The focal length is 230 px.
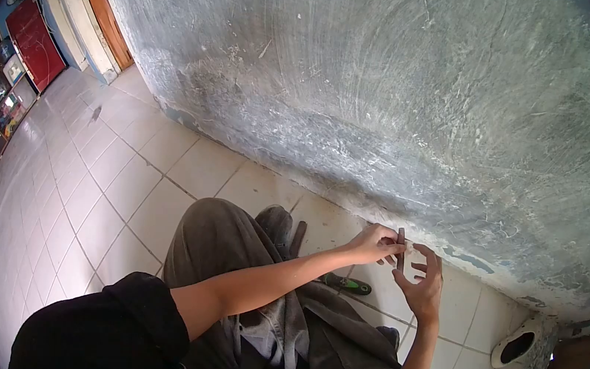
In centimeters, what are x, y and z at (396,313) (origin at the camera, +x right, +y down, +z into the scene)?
(24.5, 30.8, 44.8)

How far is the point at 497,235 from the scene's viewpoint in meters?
0.311

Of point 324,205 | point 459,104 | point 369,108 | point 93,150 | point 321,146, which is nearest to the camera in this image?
point 459,104

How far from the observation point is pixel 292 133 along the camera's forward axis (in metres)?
0.459

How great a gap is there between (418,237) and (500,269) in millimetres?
260

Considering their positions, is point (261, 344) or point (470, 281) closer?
point (261, 344)

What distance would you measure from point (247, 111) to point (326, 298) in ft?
1.410

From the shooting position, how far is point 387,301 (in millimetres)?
462

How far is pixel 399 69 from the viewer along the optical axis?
0.744 ft

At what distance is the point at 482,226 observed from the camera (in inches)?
12.83

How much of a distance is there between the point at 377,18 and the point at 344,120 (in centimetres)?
18.1

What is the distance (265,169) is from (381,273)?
1.380ft

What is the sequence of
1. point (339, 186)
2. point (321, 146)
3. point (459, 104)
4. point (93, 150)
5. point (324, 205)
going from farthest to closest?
1. point (93, 150)
2. point (324, 205)
3. point (339, 186)
4. point (321, 146)
5. point (459, 104)

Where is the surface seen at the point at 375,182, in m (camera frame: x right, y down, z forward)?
(0.159, -0.004, 0.431)

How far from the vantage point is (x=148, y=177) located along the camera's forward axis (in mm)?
648

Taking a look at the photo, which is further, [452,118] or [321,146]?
[321,146]

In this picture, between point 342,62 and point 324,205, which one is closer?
point 342,62

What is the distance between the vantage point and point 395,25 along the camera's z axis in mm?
185

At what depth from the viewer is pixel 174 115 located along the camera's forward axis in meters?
0.742

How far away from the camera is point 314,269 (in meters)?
0.323

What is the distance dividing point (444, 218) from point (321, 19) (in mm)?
411

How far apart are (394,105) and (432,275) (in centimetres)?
26.3

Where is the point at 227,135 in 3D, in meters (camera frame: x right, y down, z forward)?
(-0.196, -0.142, 0.633)
